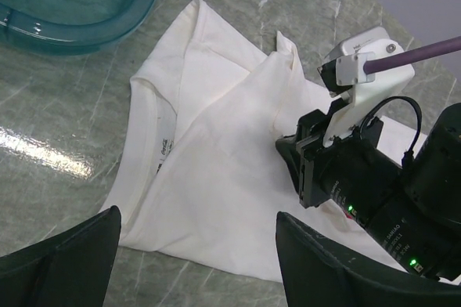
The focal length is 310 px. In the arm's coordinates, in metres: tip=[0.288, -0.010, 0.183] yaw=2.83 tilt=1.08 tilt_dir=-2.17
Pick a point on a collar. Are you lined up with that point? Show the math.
Collar: at (165, 145)
Spot straight below the gripper: (123, 217)
Gap right in the picture ~ 0.038 m
Gap up in the picture ~ 0.075 m
Picture right, in the arm's axes = (cos(yaw), sin(yaw)) = (cos(2.83), sin(2.83)) = (-0.952, 0.307)
Picture up, in the arm's axes = (-sin(yaw), cos(yaw)) = (-0.307, -0.952)
Move = gap right * picture right + gap up * picture up = 0.038 * (-0.952, 0.307) + 0.075 * (-0.307, -0.952) = (-0.059, -0.060) m
Goal = tip + move = (0.288, -0.010) + (-0.059, -0.060) = (0.229, -0.070) m
Distance to move = sqrt((-0.059)**2 + (-0.060)**2) = 0.084 m
Lined up (within 0.02 m)? 0.084 >= 0.02, so no
